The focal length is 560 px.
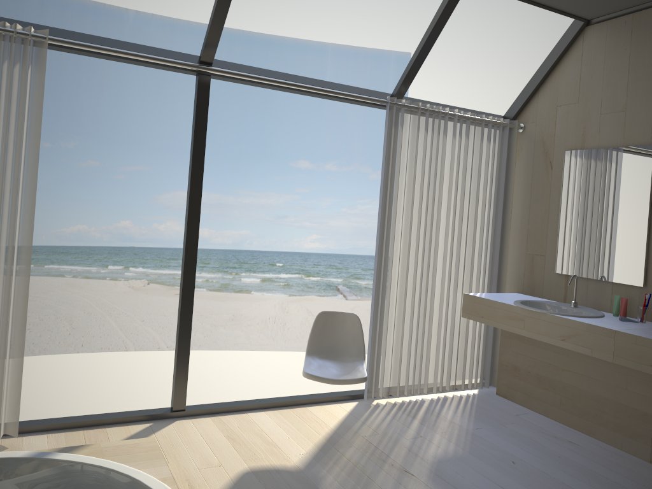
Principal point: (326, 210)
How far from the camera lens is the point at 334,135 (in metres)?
14.3

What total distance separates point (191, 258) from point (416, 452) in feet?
5.54

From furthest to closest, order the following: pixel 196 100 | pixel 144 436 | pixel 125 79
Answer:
pixel 125 79 > pixel 196 100 > pixel 144 436

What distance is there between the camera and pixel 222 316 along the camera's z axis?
13782 mm

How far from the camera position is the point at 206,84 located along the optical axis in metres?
3.37

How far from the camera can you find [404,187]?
390 centimetres

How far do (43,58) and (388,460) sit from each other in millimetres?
2738

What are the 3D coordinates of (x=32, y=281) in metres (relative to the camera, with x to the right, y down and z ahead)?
(-6.29, 1.51, 12.09)

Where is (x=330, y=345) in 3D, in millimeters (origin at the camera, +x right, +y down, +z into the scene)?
(26, 830, 3474)

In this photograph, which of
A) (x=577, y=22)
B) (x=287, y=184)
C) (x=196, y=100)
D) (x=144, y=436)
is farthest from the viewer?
(x=287, y=184)

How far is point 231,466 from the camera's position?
2.79 metres

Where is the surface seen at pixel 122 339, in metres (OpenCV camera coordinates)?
(-4.70, 2.96, 13.01)

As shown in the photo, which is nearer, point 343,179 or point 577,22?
point 577,22

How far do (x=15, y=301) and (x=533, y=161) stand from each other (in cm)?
356

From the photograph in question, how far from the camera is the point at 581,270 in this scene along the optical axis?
12.6ft

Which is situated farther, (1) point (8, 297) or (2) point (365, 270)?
(2) point (365, 270)

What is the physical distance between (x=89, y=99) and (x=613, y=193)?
1162 cm

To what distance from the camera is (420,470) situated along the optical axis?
2.90m

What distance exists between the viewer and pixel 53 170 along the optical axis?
40.1ft

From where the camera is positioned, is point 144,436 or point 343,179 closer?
point 144,436

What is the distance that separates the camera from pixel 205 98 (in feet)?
11.1

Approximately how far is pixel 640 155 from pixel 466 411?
6.60 ft

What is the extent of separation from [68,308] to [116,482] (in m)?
11.3
